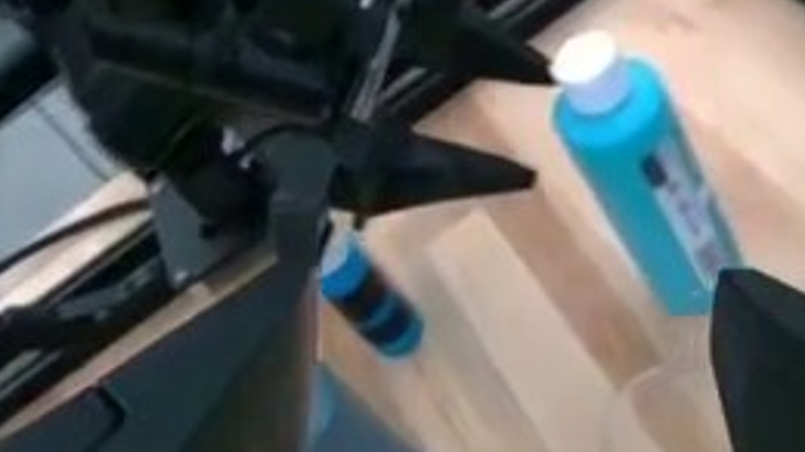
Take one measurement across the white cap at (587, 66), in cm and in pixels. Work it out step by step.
True size ≈ 3.4 cm
Edges: (573, 37), (609, 109)
Size in the image = √((609 − 573)² + (109 − 37)²) = 80 px
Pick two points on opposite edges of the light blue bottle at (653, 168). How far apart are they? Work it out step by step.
True size ≈ 4.5 cm
Edges: (598, 196), (692, 149)
Size in the image = √((692 − 598)² + (196 − 149)²) = 105 px
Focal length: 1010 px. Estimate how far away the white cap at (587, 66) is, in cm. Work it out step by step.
Depth = focal length × true size ÷ size in the image = 1010 × 3.4 ÷ 80 = 42.9 cm
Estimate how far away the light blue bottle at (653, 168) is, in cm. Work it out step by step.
Depth = focal length × true size ÷ size in the image = 1010 × 4.5 ÷ 105 = 43.3 cm
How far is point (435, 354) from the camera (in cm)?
56.2
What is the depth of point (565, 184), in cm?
59.9
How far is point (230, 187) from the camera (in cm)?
68.4
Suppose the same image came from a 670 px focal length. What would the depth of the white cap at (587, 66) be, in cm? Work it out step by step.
Depth = focal length × true size ÷ size in the image = 670 × 3.4 ÷ 80 = 28.5 cm
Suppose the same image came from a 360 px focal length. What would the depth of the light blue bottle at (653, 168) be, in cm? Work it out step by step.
Depth = focal length × true size ÷ size in the image = 360 × 4.5 ÷ 105 = 15.4 cm
